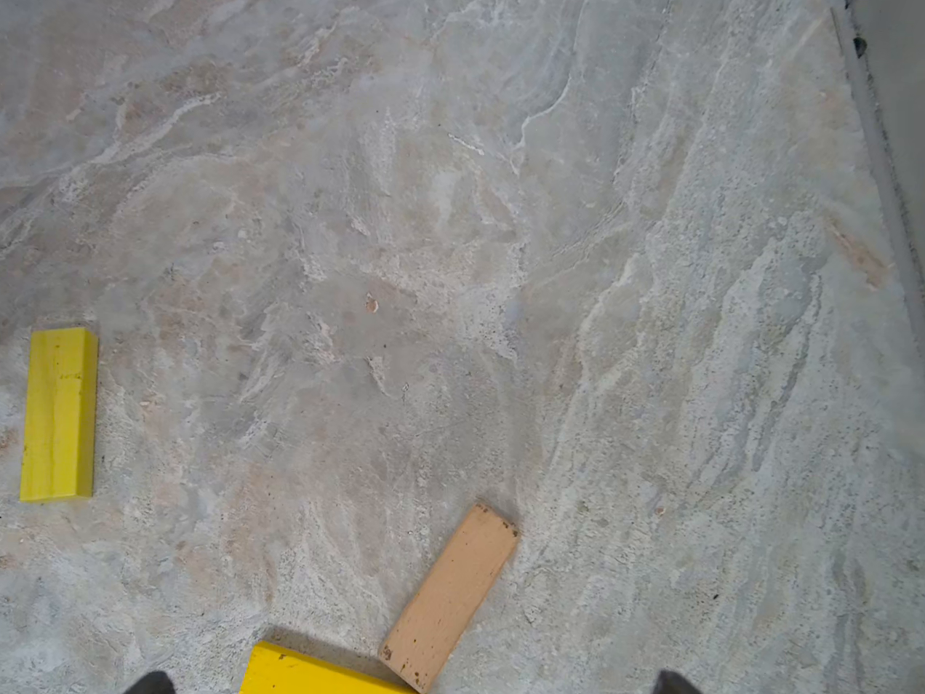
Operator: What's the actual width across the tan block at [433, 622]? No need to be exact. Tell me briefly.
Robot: 1 inch or so.
